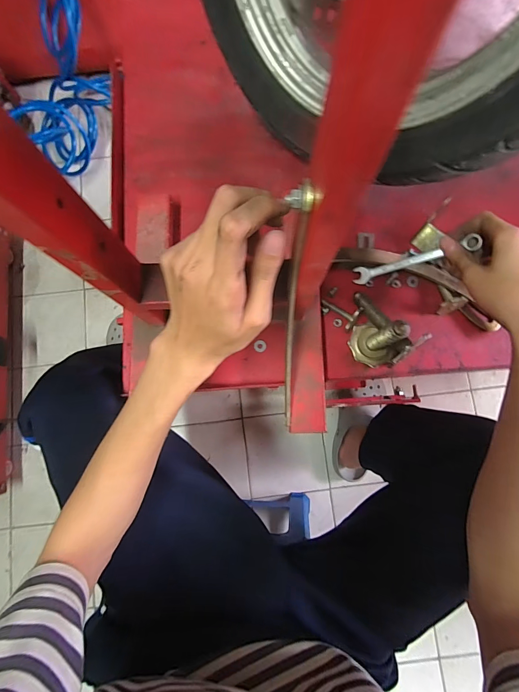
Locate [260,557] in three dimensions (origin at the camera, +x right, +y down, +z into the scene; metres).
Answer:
(0.001, 0.278, 0.439)

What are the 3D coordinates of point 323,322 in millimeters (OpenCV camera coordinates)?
(79, -29, 412)

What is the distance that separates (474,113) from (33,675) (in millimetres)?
550

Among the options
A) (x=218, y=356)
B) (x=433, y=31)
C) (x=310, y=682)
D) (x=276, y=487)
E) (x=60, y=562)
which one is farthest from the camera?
(x=276, y=487)

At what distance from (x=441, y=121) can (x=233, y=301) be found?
27.3 cm

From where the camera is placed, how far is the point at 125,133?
1.515 ft

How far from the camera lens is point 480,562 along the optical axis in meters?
0.305

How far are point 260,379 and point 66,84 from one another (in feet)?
3.542

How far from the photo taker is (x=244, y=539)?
0.440 meters

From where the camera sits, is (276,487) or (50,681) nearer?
(50,681)

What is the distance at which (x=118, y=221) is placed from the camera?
1.400 feet

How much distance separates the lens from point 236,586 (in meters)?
0.418

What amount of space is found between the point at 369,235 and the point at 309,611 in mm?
494

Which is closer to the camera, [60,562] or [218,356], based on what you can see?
[218,356]

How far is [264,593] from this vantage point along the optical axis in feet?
1.387

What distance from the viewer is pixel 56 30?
87.7cm

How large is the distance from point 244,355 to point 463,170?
29.3cm

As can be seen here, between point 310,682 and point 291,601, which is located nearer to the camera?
point 310,682

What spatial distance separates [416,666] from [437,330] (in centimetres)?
77.0

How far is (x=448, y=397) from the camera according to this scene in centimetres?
88.0

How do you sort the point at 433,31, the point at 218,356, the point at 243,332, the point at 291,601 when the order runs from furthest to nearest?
the point at 291,601
the point at 218,356
the point at 243,332
the point at 433,31

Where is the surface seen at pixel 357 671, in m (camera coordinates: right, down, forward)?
(0.101, 0.336, 0.345)

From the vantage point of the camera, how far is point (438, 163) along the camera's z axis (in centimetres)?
32.5
